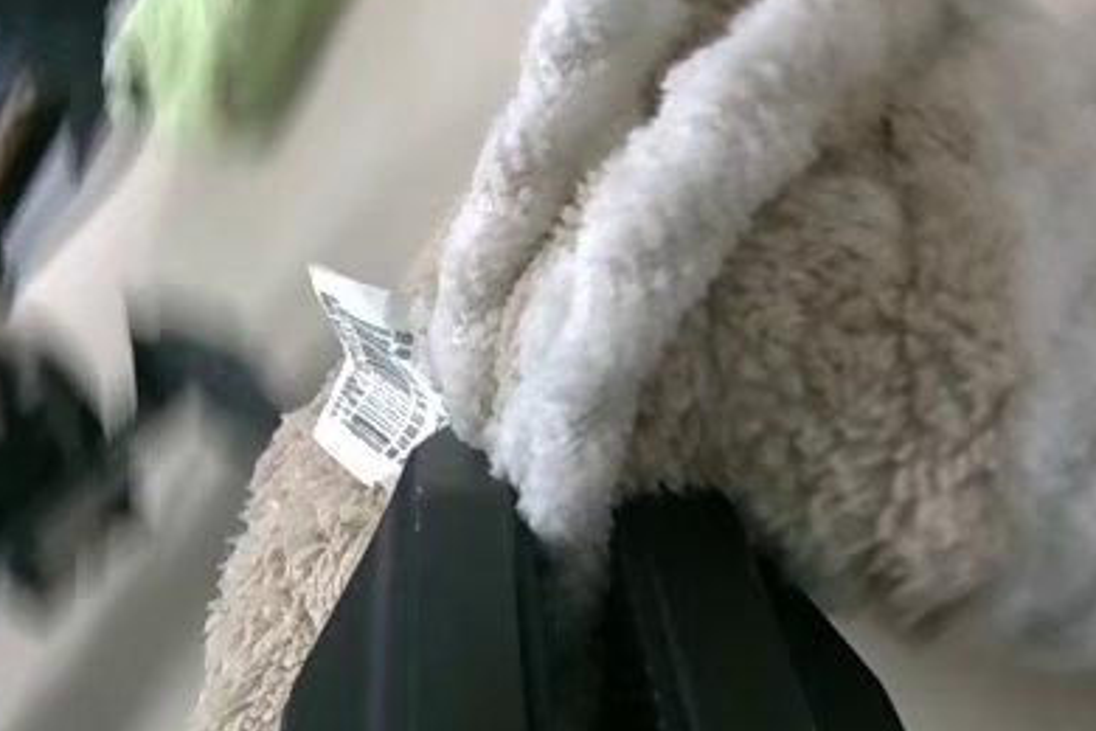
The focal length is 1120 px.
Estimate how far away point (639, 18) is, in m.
0.07
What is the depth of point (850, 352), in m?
0.07
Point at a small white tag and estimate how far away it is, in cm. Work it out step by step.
Location: (377, 389)
Endpoints: (375, 288), (382, 488)
Apparent size = √((382 − 375)² + (488 − 288)²) = 200 px
Physical size ≈ 2.1 cm
Distance from the camera = focal length × physical size / apparent size = 1120 × 2.1 / 200 = 11.8 cm
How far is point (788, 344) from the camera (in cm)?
6.9
